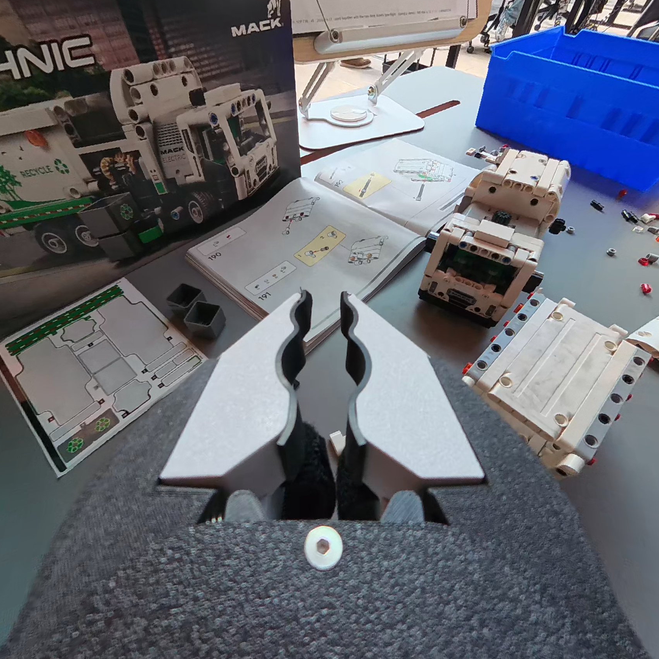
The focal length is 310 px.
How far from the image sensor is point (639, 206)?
1.297 feet

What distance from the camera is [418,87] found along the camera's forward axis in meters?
0.639

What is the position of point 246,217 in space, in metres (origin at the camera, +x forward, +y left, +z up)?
(0.373, 0.099, 0.133)

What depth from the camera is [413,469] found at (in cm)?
6.5

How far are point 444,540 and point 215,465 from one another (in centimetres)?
4.5

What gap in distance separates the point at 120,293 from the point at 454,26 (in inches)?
20.26

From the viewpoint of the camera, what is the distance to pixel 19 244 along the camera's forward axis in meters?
0.238

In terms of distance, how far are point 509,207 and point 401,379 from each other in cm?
23.8

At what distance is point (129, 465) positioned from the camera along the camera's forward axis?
6.5 cm

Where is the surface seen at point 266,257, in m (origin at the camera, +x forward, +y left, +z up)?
(0.323, 0.066, 0.074)

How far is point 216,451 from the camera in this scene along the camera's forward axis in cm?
6.9

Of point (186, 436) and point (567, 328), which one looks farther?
point (567, 328)

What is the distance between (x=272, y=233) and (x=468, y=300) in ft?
0.698

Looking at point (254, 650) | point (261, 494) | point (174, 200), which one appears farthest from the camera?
point (174, 200)

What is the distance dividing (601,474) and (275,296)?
0.909 feet

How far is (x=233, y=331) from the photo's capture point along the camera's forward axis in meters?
0.273

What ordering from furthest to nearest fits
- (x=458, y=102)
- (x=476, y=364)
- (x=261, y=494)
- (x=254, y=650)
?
(x=458, y=102) → (x=476, y=364) → (x=261, y=494) → (x=254, y=650)

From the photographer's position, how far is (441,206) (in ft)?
1.231

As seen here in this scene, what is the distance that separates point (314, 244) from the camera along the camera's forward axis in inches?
13.08

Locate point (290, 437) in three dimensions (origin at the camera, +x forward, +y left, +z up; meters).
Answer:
(0.072, 0.009, -0.025)

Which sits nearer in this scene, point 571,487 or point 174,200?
point 571,487

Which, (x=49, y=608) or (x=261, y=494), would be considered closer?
(x=49, y=608)

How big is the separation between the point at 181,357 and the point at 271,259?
0.425ft
